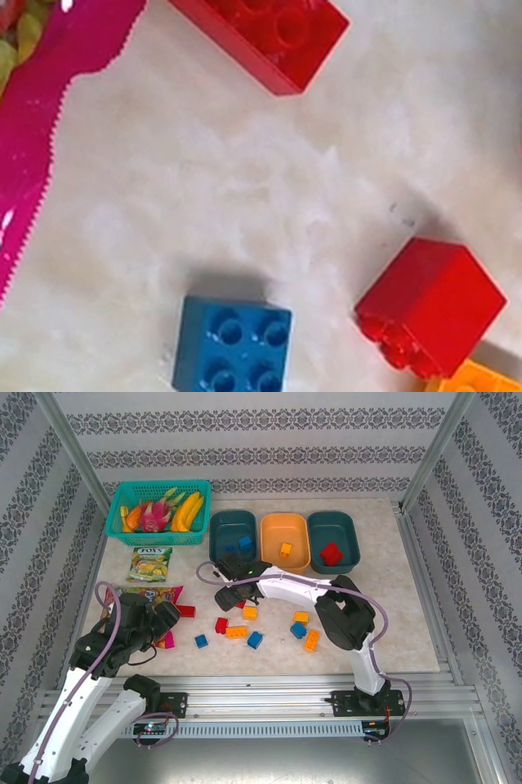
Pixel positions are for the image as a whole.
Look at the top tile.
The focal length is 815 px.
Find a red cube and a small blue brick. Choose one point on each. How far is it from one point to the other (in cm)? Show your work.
Red cube: pixel (430, 304), depth: about 28.6 cm
Small blue brick: pixel (234, 347), depth: about 26.1 cm
Gap across the image: about 6.7 cm
Depth gap = 28.6 - 26.1 = 2.5 cm
Total distance = sqrt(gap across the image^2 + depth gap^2) = sqrt(6.7^2 + 2.5^2) = 7.2 cm
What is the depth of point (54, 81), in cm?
21.5
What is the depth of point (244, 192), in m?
0.28
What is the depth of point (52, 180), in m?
0.25
